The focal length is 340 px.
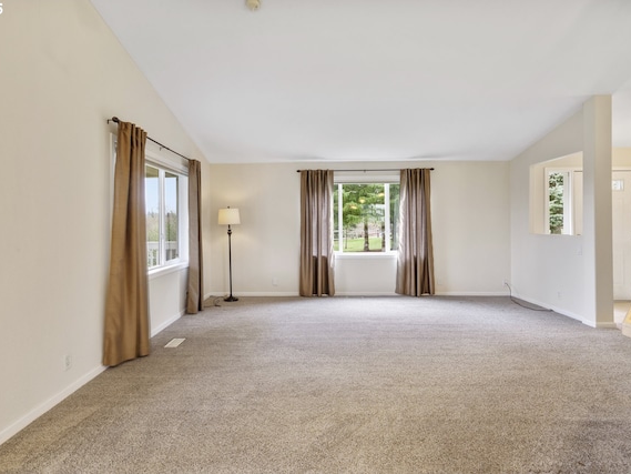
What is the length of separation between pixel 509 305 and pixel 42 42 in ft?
19.6

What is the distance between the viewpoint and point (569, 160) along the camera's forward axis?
200 inches

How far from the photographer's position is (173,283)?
14.4ft

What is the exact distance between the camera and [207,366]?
2889 millimetres

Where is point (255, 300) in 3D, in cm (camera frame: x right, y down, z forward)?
(-99, 104, 555)

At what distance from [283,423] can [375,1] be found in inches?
123

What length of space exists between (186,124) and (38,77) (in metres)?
2.48

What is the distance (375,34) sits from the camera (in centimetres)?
302

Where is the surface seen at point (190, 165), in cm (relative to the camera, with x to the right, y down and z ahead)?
(-180, -102, 479)

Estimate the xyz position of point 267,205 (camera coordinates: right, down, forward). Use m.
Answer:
(-0.84, -0.54, 5.87)

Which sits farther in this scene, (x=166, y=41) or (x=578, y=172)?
(x=578, y=172)

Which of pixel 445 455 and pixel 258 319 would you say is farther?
pixel 258 319

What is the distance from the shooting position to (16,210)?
1980 millimetres

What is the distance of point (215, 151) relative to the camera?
5.41 m

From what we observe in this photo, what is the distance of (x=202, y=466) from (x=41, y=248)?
172 centimetres

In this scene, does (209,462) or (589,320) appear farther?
(589,320)

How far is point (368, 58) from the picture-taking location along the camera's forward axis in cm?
331

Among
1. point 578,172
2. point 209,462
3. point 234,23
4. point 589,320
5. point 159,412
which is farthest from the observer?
point 578,172

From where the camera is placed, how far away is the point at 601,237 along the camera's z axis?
3960 mm

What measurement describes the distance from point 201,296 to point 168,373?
222 cm

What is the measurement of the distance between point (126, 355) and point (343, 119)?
3.61m

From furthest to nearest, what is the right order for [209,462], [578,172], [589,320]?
[578,172] > [589,320] > [209,462]

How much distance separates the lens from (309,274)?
227 inches
